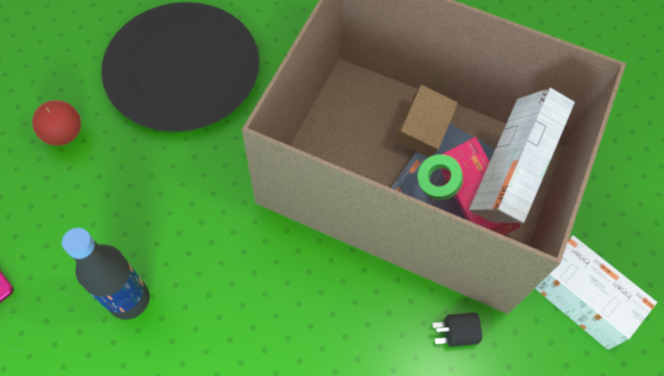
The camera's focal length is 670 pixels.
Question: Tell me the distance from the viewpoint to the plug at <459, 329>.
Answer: 89.4 centimetres

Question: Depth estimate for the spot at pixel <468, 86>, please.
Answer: 103.7 centimetres

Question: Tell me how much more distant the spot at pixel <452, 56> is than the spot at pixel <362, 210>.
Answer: 13.4 centimetres

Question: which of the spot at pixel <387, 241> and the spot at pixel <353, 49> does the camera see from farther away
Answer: The spot at pixel <353, 49>

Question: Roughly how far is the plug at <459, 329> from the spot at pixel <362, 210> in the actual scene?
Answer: 21.1 centimetres

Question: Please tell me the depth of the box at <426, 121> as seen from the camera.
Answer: 98.3 centimetres

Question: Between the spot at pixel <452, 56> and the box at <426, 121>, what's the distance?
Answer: 10.6 centimetres

